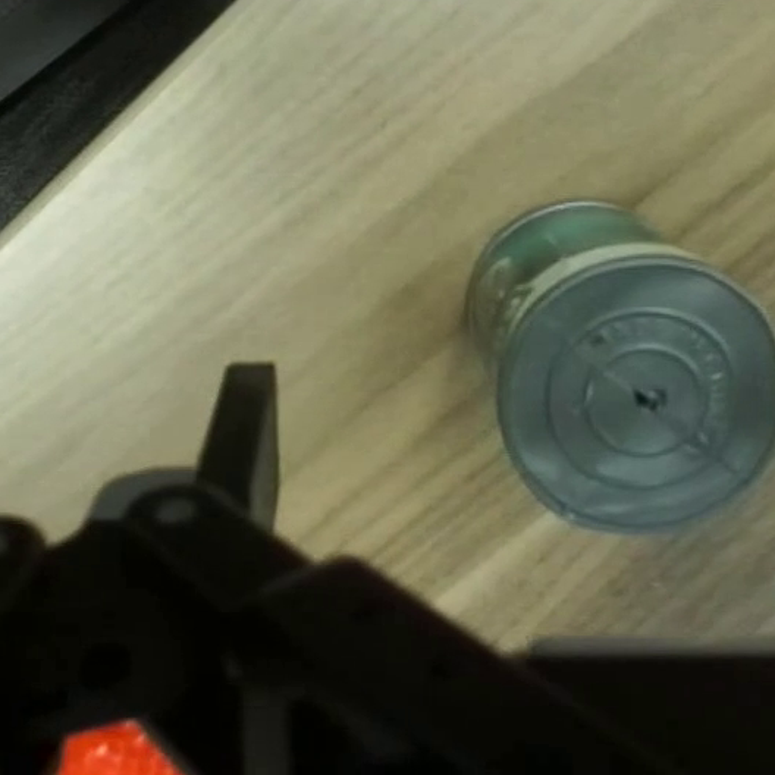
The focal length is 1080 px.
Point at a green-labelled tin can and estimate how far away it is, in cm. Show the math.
Location: (626, 341)
Edge pixels: (496, 402), (767, 319)
Size in pixels = √((767 − 496)² + (402 − 319)²) = 283 px
Physical size ≈ 4.3 cm
Distance from the camera = focal length × physical size / size in pixels = 1080 × 4.3 / 283 = 16.4 cm
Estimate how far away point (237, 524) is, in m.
0.112
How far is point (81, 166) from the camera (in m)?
0.227
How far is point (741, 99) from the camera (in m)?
0.221
